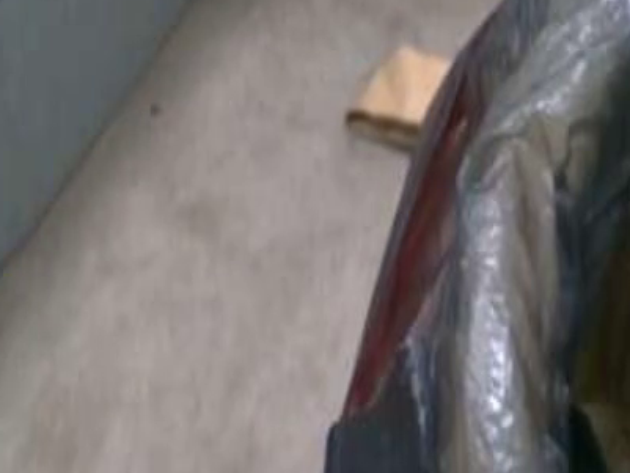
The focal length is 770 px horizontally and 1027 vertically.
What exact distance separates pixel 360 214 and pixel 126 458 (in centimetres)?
31.6

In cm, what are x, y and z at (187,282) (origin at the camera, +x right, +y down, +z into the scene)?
(-11.8, 3.4, 73.4)

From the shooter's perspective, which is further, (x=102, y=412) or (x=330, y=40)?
(x=330, y=40)

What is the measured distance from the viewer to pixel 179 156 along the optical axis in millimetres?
860

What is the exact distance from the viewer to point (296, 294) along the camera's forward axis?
0.72 metres

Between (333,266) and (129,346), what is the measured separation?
7.85 inches

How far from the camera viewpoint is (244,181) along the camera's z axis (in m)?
0.83

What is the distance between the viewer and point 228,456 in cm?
60.4

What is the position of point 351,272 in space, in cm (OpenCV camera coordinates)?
(3.5, 2.8, 74.5)

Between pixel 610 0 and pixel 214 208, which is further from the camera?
pixel 214 208

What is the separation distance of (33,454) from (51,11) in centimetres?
31.9

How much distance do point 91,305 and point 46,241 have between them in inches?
3.52

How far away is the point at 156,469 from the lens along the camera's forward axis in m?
0.59

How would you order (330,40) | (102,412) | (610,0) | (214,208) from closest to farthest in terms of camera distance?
(610,0) → (102,412) → (214,208) → (330,40)

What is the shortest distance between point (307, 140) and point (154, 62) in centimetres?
22.3

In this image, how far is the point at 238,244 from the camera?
77.0cm

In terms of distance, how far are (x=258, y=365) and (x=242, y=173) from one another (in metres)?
0.22

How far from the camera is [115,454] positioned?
605 millimetres

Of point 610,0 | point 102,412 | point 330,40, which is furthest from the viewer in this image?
point 330,40

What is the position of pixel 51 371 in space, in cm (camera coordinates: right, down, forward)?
(-22.0, 8.6, 65.7)

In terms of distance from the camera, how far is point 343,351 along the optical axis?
2.244 feet

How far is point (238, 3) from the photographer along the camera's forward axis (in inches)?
42.84
